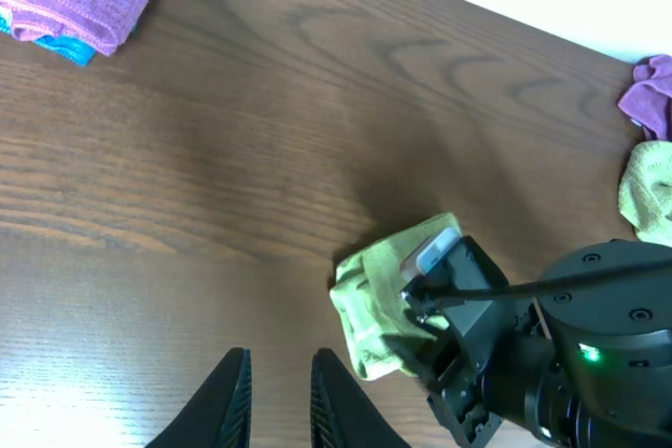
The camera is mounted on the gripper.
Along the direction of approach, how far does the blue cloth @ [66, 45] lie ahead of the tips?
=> Approximately 29.1 centimeters.
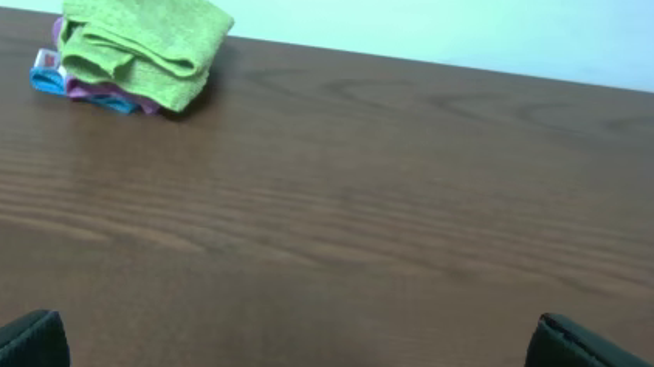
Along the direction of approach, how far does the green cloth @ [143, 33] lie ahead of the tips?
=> Approximately 34.3 centimeters.
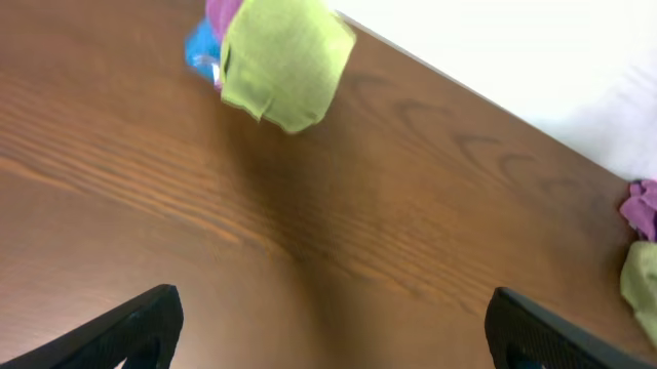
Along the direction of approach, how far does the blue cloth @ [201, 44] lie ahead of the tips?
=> Approximately 32.9 centimeters.
